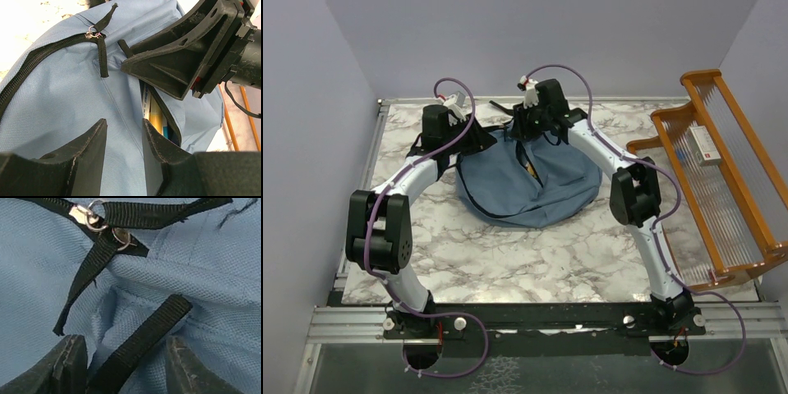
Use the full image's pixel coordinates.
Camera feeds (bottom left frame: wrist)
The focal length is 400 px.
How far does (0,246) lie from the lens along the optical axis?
0.18 m

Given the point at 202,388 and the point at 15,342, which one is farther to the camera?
the point at 15,342

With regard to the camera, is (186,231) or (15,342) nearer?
(186,231)

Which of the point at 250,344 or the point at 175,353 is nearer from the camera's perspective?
the point at 175,353

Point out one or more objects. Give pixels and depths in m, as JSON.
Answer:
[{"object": "black zipper pull strap", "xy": [144, 334], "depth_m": 0.154}]

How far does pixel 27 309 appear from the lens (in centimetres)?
18.6

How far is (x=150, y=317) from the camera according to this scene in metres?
0.15

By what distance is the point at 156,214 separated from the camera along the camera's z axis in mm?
153

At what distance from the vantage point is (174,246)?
0.526ft

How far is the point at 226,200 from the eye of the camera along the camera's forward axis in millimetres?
160

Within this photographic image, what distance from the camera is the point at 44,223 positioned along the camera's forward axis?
17.8cm

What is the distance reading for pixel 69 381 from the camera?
0.12 m

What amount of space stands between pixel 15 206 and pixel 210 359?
0.357 ft

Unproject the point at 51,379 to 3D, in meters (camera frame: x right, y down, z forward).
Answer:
(-0.020, 0.021, 0.100)

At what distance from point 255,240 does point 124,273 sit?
2.08 inches

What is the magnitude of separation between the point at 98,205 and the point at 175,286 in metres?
0.04

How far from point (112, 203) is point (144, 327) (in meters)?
0.05

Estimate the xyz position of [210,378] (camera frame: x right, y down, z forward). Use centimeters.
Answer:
(2.0, 2.0, 9.8)
